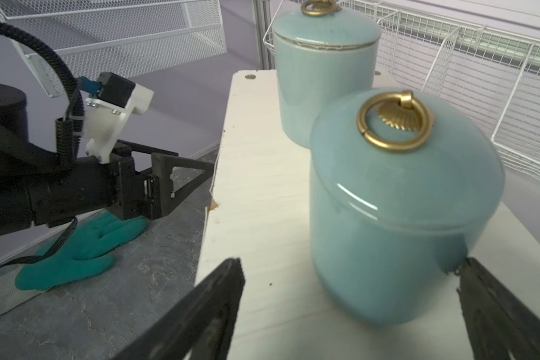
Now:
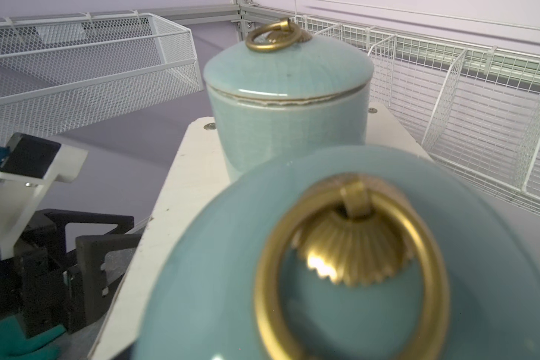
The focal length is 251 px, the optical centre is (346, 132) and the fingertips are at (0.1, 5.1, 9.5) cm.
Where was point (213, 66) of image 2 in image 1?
[280, 23]
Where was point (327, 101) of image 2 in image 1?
[353, 49]
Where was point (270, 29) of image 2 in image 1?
[315, 1]
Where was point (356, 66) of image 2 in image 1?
[370, 29]
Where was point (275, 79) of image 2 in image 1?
[323, 33]
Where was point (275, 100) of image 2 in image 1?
[323, 45]
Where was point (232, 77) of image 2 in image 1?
[296, 33]
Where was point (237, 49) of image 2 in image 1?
[295, 13]
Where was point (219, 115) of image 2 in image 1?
[283, 56]
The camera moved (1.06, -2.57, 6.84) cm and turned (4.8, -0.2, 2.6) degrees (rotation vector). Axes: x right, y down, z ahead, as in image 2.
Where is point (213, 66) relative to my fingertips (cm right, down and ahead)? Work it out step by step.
Same point in image 1: (280, 23)
Lens distortion: small
Without the rotation = (280, 23) rotated by (-4.8, 0.2, -2.6) degrees = (279, 50)
Shift in x = 279 - 213 = 66 px
Pixels from centre = 279 - 346 = -67 px
Depth = (focal length * move right - pixels from centre * move ahead) / shift = (251 * 1.06 - (-67) * 6.84) / 66 = (266.06 - (-458.28)) / 66 = 724.34 / 66 = 11.0 cm
Right of the camera ~ -5.9 cm
Down from the camera ~ -2.7 cm
From the fingertips = (right, down, depth) - fingertips = (-5.9, -2.7, 11.0) - (0.1, 5.1, 9.5) = (-6.0, -7.8, 1.5) cm
If I closed now, would that point be between the fingertips? no
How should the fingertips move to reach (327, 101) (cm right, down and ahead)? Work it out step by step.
Same point in image 1: (353, 49)
Lens distortion: small, but non-square pixels can throw off triangulation
Depth ~ 10.2 cm
Right of the camera = (x - centre x) * depth / focal length = (327 - 346) * 10.2 / 251 = -0.8 cm
Down from the camera = (y - centre y) * depth / focal length = (101 - 132) * 10.2 / 251 = -1.3 cm
From the fingertips = (right, down, depth) - fingertips = (-0.8, -1.3, 10.2) - (0.1, 5.1, 9.5) = (-0.9, -6.4, 0.7) cm
If I closed now, would that point be between the fingertips? no
